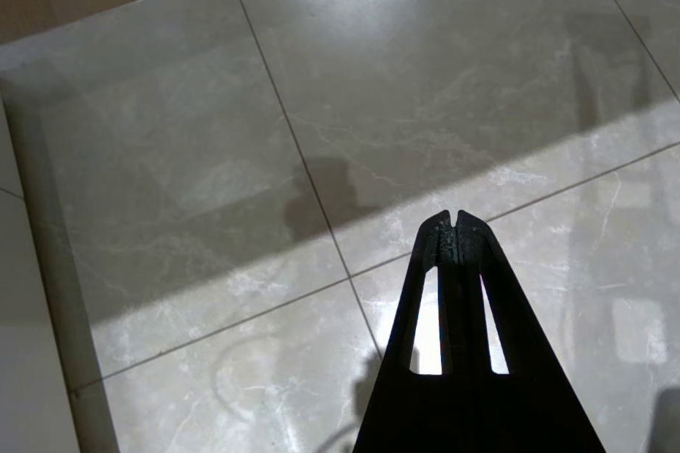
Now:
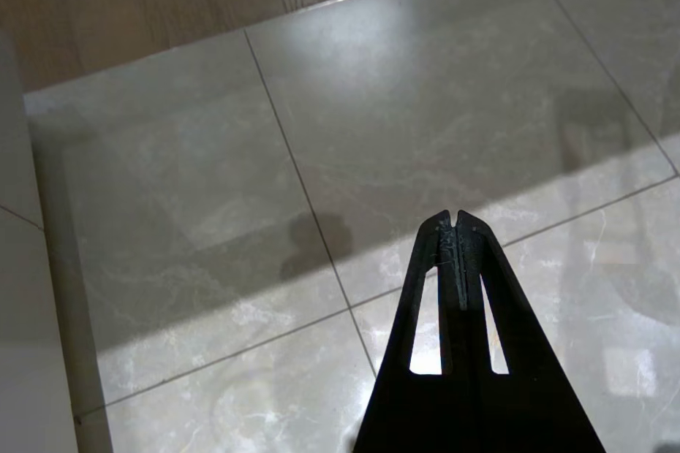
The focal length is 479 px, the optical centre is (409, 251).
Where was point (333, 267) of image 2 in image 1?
[332, 234]
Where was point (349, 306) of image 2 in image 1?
[349, 275]
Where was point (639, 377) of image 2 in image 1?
[649, 348]
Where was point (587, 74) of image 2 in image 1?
[604, 21]
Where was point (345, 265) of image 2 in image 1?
[344, 233]
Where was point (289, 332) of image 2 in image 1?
[287, 302]
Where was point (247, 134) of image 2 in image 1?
[237, 90]
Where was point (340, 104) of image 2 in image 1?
[336, 56]
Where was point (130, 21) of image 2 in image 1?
out of view
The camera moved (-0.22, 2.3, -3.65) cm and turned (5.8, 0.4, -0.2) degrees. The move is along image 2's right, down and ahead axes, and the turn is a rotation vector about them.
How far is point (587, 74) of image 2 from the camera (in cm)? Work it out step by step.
Same point in image 1: (604, 21)
Lens distortion: small
Corrected for the turn = (604, 21) rotated by (-5.8, -0.4, 0.2) degrees = (593, 79)
Shift in x = 593 - 587 = 6 px, too small to triangulate
Depth ≈ 89.9 cm
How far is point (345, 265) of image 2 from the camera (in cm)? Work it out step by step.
Same point in image 1: (344, 233)
Lens distortion: small
Corrected for the turn = (344, 233) rotated by (-5.8, -0.4, 0.2) degrees = (340, 281)
Shift in y = 281 - 265 = 16 px
Pixels from centre = 281 - 251 = 30 px
Depth = (focal length × move down - pixels from centre × move ahead) / shift = (479 × 2.3 - 30 × (-3.65)) / 16 = (1101.7 - (-109.5)) / 16 = 1211.2 / 16 = 75.7 cm
